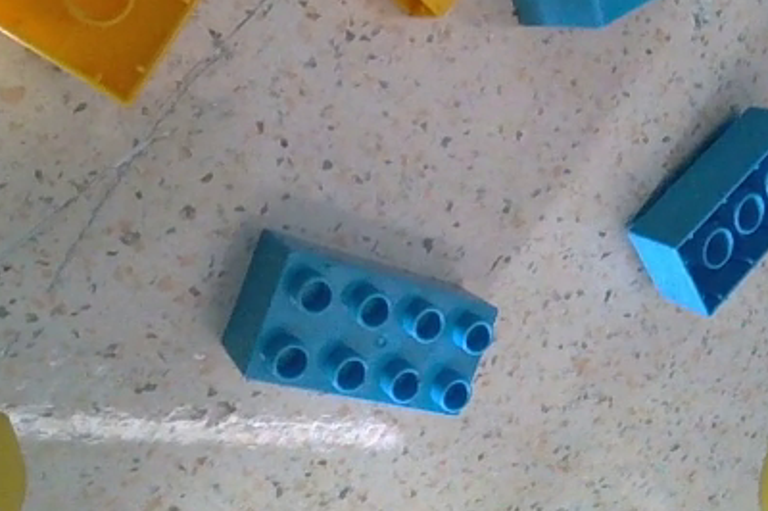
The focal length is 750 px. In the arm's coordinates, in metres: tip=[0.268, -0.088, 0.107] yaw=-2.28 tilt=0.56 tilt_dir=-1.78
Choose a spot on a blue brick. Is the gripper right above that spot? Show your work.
Blue brick: at (360, 321)
Going straight down, the gripper lands at: (192, 252)
Error right in the image ~ 0.031 m
Error up in the image ~ -0.015 m
Image right, in the arm's axes = (cos(yaw), sin(yaw)) = (cos(-2.28), sin(-2.28)) = (-0.651, -0.759)
Image up, in the arm's axes = (-sin(yaw), cos(yaw)) = (0.759, -0.651)
Move = error right * image right + error up * image up = 0.031 * (-0.651, -0.759) + (-0.015) * (0.759, -0.651) = (-0.032, -0.014) m
Target = tip + move = (0.268, -0.088) + (-0.032, -0.014) = (0.236, -0.102) m
Length of the move = sqrt((-0.032)**2 + (-0.014)**2) = 0.035 m
Lined up (within 0.02 m)? 0.035 >= 0.02, so no
